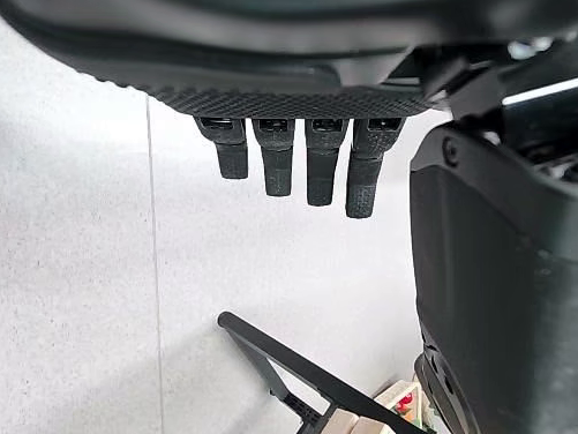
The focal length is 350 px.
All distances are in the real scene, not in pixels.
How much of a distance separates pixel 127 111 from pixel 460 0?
596 mm

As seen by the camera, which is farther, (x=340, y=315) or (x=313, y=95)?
(x=340, y=315)

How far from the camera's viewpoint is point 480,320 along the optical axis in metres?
0.062

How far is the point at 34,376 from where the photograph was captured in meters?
0.510

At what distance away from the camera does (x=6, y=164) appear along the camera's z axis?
466 mm

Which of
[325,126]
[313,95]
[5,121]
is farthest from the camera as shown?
[5,121]

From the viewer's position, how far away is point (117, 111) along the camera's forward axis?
1.785 feet

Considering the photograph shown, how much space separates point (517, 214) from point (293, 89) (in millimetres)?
40

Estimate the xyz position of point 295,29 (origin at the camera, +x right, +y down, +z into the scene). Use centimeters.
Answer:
(0.1, -2.5, 4.7)

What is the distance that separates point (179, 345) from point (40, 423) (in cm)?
22.7

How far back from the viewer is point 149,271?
23.90 inches

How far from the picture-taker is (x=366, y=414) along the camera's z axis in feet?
1.528

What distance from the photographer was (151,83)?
0.061 m

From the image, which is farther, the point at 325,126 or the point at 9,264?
the point at 9,264

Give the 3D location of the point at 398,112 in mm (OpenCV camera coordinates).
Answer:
(27, -25, 85)

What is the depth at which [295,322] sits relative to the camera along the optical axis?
0.878m

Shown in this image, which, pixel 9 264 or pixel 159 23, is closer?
pixel 159 23

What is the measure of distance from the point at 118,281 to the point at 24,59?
337mm

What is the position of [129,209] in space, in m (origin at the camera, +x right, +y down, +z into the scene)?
(-0.260, -0.012, 0.574)

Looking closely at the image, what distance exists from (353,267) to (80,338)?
71.4 cm

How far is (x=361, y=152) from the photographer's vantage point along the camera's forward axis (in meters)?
0.144

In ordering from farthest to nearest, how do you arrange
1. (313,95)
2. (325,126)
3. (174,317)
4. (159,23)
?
(174,317), (325,126), (313,95), (159,23)

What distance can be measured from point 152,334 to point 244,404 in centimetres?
31.0
